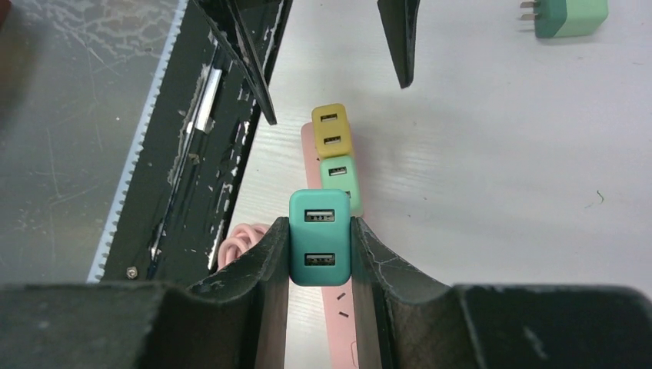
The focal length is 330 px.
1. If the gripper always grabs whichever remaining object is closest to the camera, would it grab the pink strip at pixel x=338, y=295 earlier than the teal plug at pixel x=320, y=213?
No
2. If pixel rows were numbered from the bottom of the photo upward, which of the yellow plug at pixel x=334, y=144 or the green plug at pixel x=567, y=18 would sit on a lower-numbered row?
The yellow plug
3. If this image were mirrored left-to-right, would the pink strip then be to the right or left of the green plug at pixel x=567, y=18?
Right
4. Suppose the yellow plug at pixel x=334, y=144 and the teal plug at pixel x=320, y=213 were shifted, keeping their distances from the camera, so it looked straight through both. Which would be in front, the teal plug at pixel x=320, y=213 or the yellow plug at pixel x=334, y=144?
The teal plug
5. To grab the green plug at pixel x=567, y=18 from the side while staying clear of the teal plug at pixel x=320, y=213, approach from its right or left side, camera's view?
Right
